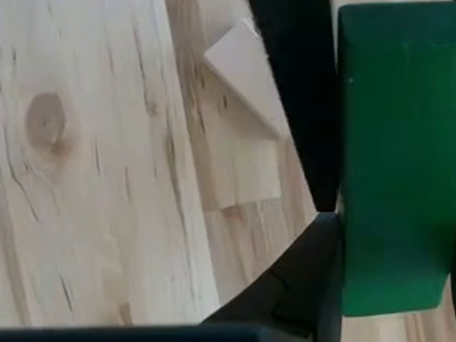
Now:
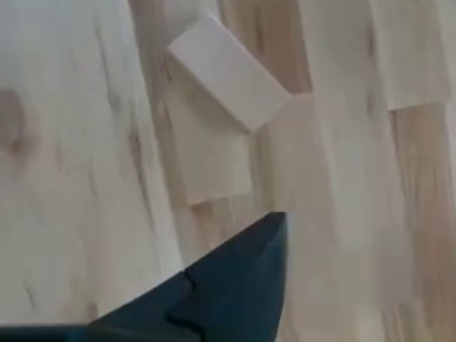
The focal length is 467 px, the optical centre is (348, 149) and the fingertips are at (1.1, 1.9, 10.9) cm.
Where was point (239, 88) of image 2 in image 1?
[270, 93]
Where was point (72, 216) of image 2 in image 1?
[108, 218]
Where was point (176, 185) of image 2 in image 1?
[208, 188]
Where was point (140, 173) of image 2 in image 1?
[174, 177]
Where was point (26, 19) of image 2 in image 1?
[69, 26]
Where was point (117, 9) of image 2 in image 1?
[156, 17]
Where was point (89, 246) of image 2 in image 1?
[123, 247]
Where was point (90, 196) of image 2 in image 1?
[126, 198]
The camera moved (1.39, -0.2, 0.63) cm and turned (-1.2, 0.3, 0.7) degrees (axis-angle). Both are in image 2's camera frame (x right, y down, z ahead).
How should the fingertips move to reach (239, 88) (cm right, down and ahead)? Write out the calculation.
Same point in image 1: (270, 93)
Lens distortion: small
Corrected for the turn = (270, 93) rotated by (1.2, -0.3, -0.7) degrees = (267, 84)
Disparity in x = 267 - 239 = 28 px
Pixels from centre = 267 - 348 = -81 px
Depth = (focal length * move right - pixels from centre * move ahead) / disparity = (467 * 1.39 - (-81) * 0.63) / 28 = (649.13 - (-51.03)) / 28 = 700.16 / 28 = 25.0 cm
Right of the camera = (x - centre x) * depth / focal length = (239 - 348) * 25.0 / 467 = -5.8 cm
Down from the camera = (y - centre y) * depth / focal length = (88 - 149) * 25.0 / 467 = -3.3 cm
Offset = (right, down, depth) - fingertips = (-5.8, -3.3, 25.0) - (1.1, 1.9, 10.9) = (-6.9, -5.2, 14.1) cm
Is that point where the fingertips would close? no
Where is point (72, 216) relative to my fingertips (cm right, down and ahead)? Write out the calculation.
Same point in image 1: (108, 218)
Lens distortion: small
Corrected for the turn = (108, 218) rotated by (1.2, -0.3, -0.7) degrees = (106, 211)
Disparity in x = 106 - 72 = 34 px
Pixels from centre = 106 - 348 = -242 px
Depth = (focal length * move right - pixels from centre * move ahead) / disparity = (467 * 1.39 - (-242) * 0.63) / 34 = (649.13 - (-152.46)) / 34 = 801.59 / 34 = 23.6 cm
Right of the camera: about -14.1 cm
Down from the camera: about 3.4 cm
Offset = (right, down, depth) - fingertips = (-14.1, 3.4, 23.6) - (1.1, 1.9, 10.9) = (-15.2, 1.5, 12.7) cm
Is that point where the fingertips would close? no
